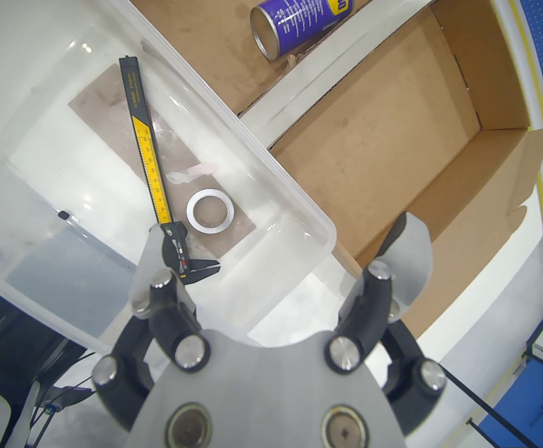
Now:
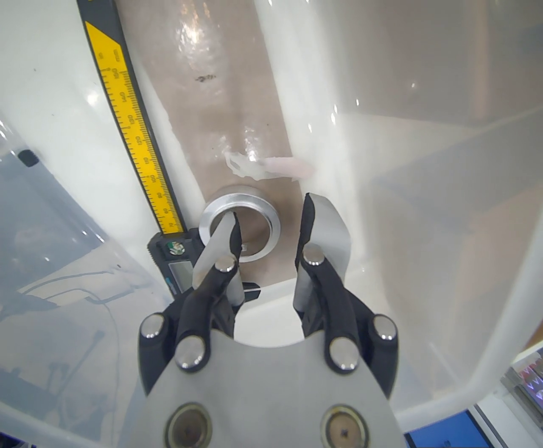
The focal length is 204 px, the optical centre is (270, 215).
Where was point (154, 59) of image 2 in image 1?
[116, 142]
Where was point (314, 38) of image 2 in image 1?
[184, 106]
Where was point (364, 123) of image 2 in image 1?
[224, 132]
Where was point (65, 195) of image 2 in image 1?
[87, 229]
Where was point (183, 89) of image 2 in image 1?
[133, 151]
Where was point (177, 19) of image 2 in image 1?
[120, 122]
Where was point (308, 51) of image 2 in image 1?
[184, 113]
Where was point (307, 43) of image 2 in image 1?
[182, 110]
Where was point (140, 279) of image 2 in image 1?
hidden
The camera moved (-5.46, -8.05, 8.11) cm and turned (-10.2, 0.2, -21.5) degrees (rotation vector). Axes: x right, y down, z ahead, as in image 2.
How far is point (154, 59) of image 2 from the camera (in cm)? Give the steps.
In image 1: (116, 142)
Lens distortion: too large to triangulate
Depth by eye ~ 8.9 cm
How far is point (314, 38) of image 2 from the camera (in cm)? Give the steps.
In image 1: (184, 106)
Lens distortion: too large to triangulate
Depth by eye ~ 9.2 cm
